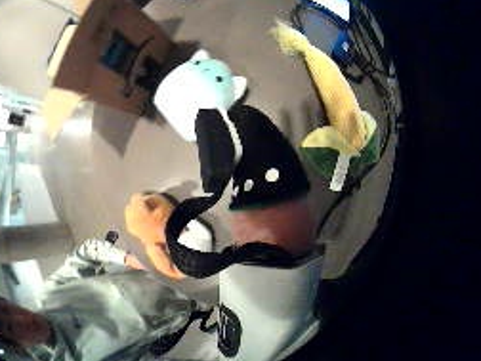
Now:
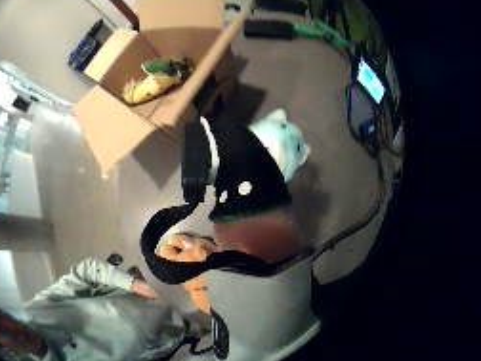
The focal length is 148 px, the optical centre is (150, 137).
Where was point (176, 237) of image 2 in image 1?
[138, 201]
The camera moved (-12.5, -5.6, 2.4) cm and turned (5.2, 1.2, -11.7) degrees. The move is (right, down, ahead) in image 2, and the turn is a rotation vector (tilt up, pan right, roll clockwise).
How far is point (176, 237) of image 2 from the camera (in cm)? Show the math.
Match in image 1: (138, 201)
Lens distortion: too large to triangulate
Depth by eye ≈ 28.8 cm
